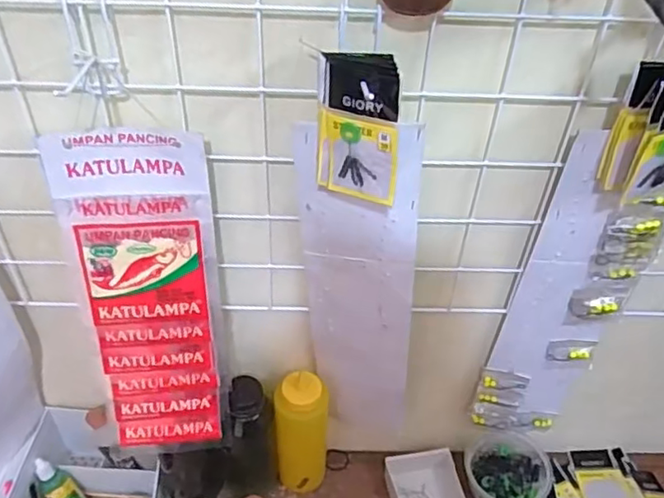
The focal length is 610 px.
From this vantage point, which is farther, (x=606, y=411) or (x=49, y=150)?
(x=606, y=411)

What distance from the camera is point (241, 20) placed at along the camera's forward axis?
41.2cm

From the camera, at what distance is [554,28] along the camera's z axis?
421 millimetres

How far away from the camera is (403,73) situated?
439 millimetres

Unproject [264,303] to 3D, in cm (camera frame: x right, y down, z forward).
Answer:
(-6.6, 5.4, 59.4)

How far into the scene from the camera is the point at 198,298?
20.81 inches

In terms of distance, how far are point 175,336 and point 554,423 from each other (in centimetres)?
45.6

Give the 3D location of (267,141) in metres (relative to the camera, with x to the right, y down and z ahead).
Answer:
(-0.051, -0.084, 0.478)

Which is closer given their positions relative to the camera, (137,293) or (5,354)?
(137,293)

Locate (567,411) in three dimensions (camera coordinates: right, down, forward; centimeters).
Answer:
(27.6, 19.1, 71.3)

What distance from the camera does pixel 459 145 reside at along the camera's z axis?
0.480 meters

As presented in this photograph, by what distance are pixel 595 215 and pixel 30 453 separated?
0.639 m

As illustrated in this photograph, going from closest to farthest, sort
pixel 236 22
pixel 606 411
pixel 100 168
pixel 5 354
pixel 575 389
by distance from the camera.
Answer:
pixel 236 22
pixel 100 168
pixel 5 354
pixel 575 389
pixel 606 411

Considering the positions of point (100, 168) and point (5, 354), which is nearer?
point (100, 168)

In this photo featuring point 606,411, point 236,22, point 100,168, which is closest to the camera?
point 236,22

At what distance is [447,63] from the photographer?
43.4cm

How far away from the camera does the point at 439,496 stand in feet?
2.468

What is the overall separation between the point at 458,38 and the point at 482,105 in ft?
0.196

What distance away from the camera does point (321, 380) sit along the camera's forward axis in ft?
2.185

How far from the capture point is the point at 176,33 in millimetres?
419

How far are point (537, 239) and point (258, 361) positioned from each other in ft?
1.046

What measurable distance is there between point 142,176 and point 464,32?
262 mm

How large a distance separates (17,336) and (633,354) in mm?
630
